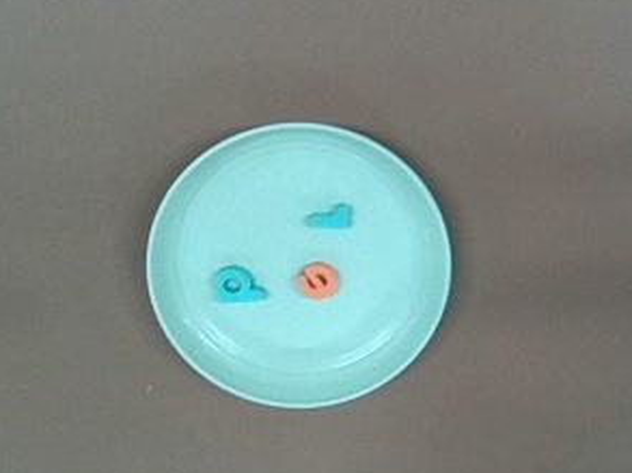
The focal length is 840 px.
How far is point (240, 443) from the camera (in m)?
0.61
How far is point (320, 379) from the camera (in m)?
0.59
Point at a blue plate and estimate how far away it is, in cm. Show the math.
Location: (300, 247)
Opposite edges: (147, 265), (449, 265)
Size in pixels = 449 − 147 = 302 px
Real size ≈ 19.8 cm
Depth = focal length × real size ÷ size in pixels = 840 × 19.8 ÷ 302 = 55.1 cm
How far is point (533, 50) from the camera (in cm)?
54.1
